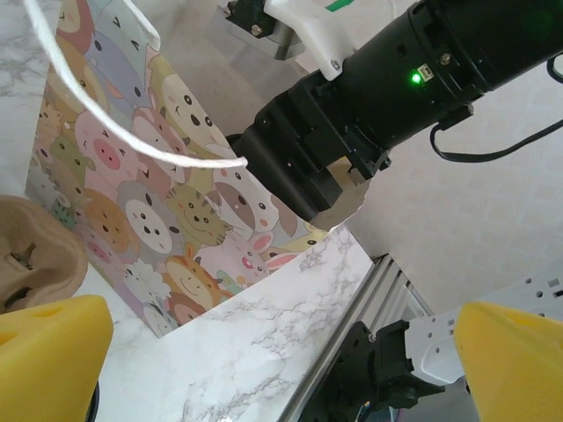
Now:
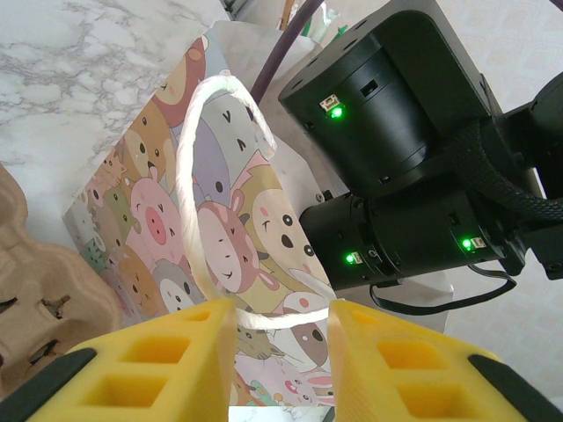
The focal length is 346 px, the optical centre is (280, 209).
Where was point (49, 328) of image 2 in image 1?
[20, 277]
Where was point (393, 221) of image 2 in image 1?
moved
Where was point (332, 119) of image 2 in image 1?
moved
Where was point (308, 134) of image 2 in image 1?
moved
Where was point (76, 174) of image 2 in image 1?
hidden
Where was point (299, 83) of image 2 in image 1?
moved
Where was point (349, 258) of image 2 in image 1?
moved
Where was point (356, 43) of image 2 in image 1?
moved
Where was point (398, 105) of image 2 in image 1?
out of view
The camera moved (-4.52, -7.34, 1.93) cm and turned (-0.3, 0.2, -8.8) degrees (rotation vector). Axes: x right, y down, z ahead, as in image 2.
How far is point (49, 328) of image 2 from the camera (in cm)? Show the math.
Same point in image 1: (20, 277)
Lens distortion: small
Corrected for the turn = (20, 277) rotated by (0.3, -0.2, 8.8) degrees = (11, 235)
Shift in y = 235 - 328 = -93 px
Pixels from centre = 235 - 209 = 26 px
Depth = (focal length * move down - pixels from centre * move ahead) / shift = (346 * (-7.34) - 26 * 1.93) / (-93) = (-2539.64 - 50.18) / (-93) = -2589.82 / (-93) = 27.8 cm
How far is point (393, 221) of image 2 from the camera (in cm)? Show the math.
Same point in image 1: it moved, so can't triangulate
Estimated depth: about 15.9 cm
